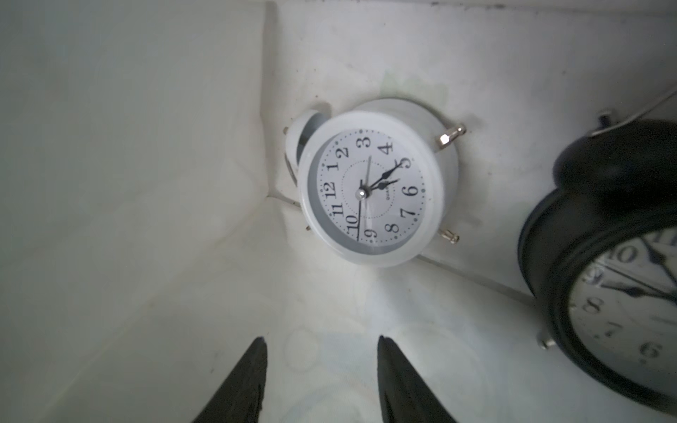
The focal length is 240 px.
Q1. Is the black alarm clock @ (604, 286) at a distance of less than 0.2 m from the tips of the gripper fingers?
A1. yes

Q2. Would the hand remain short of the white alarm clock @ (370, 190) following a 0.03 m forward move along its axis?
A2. yes

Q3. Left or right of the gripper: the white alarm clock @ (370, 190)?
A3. right

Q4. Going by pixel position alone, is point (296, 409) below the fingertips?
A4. yes

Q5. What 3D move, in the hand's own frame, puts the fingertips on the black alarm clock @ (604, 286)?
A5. right 0.110 m, up 0.021 m, forward 0.011 m

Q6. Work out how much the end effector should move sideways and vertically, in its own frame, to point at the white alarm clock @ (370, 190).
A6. right 0.021 m, up 0.040 m

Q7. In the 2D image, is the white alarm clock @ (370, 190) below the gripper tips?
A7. no

